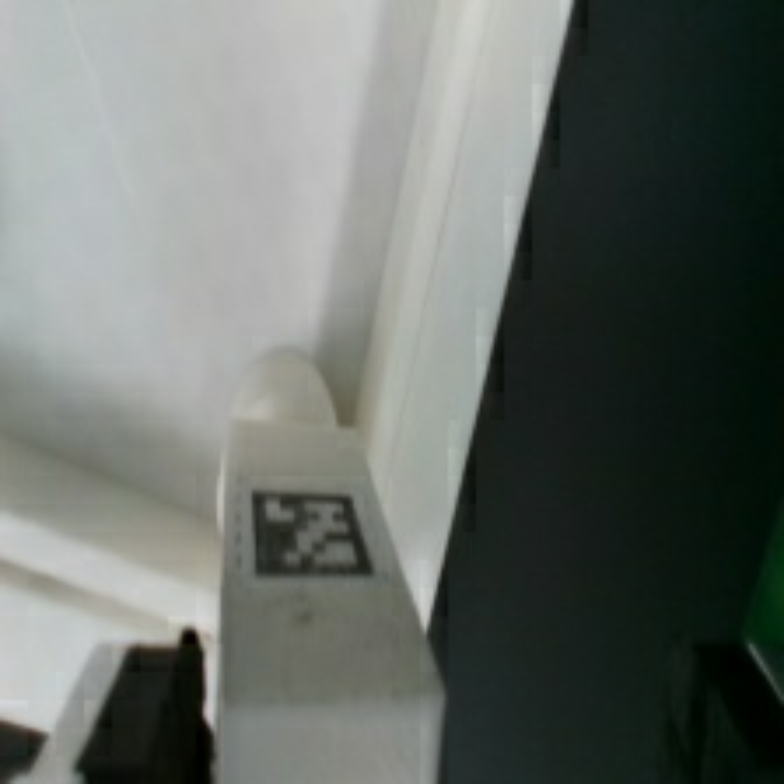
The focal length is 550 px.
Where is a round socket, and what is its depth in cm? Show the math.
Pixel: (299, 379)
Edges: (244, 383), (328, 387)
Size in the image = √((328 - 244)² + (387 - 383)²) = 84 px
Physical size ≈ 2.4 cm
Depth = focal length × physical size / size in the image = 550 × 2.4 / 84 = 15.7 cm
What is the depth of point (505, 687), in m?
0.206
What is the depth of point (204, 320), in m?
0.158
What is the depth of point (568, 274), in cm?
18.5
